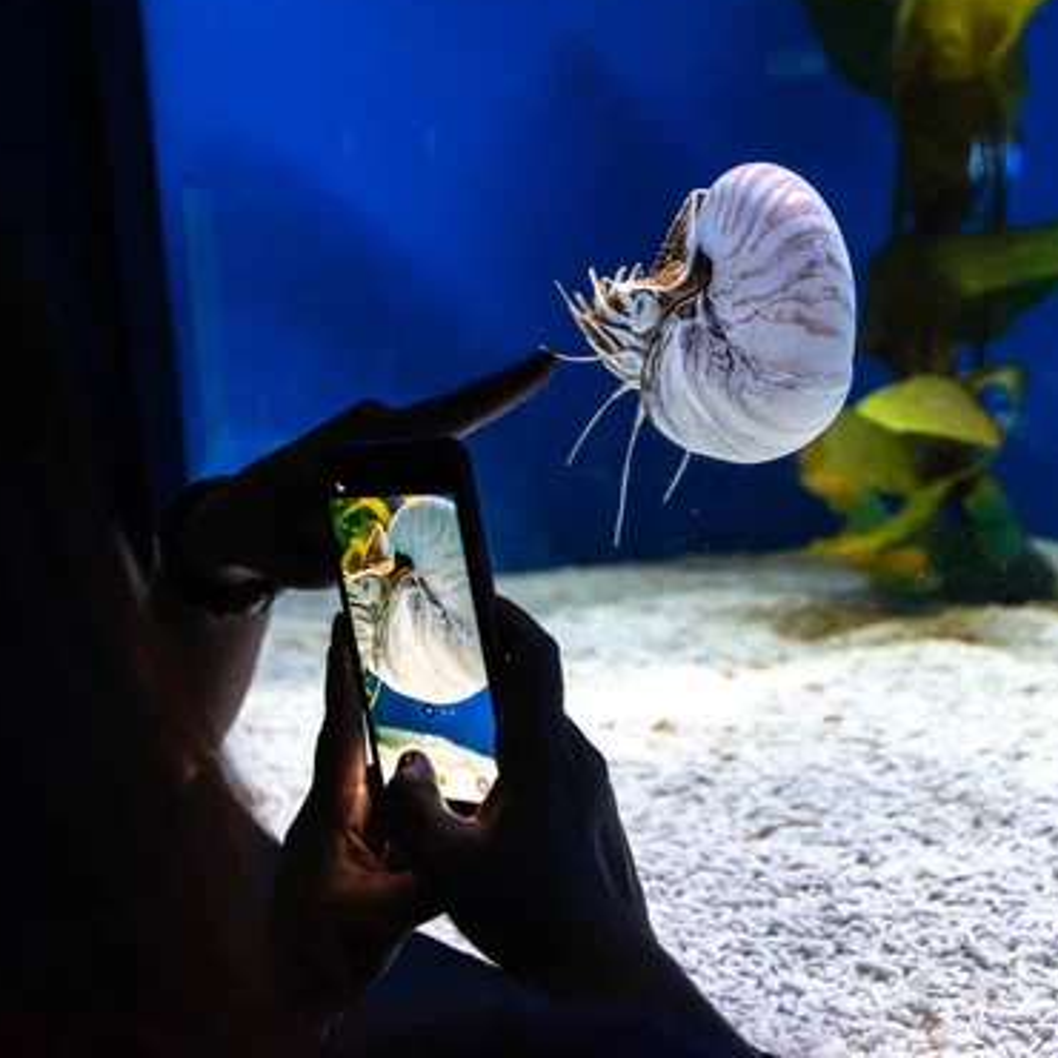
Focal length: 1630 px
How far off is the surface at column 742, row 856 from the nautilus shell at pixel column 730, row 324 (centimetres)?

Approx. 36.2cm

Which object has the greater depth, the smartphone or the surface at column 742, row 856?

The surface at column 742, row 856

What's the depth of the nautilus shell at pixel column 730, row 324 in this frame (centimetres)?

Approx. 74.8cm

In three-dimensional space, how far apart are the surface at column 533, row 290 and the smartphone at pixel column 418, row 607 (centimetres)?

Approx. 17.8cm

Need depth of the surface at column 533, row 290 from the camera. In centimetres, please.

Approx. 78.4cm

